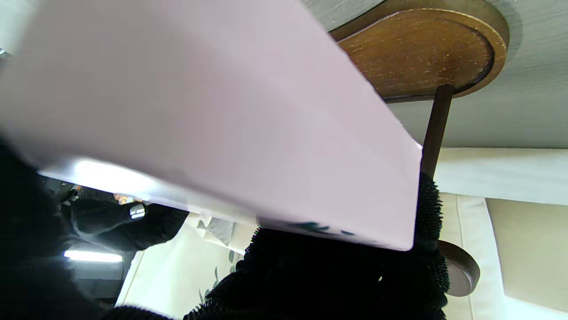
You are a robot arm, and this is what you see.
<question>distance camera the spot at (135, 153)
Answer in a sentence.</question>
<answer>It's roughly 42 millimetres from the lens.</answer>
<question>For this image, determine the depth of the spot at (233, 229). Tell me briefly.</question>
<answer>About 591 millimetres.</answer>
<question>Can you estimate how far the spot at (188, 261) is from the spot at (135, 153)? Answer in a sentence.</question>
<answer>It comes to 758 millimetres.</answer>
<question>What's the distance from my viewpoint to the spot at (188, 261)? Tell me briefly.</question>
<answer>709 millimetres from the camera.</answer>
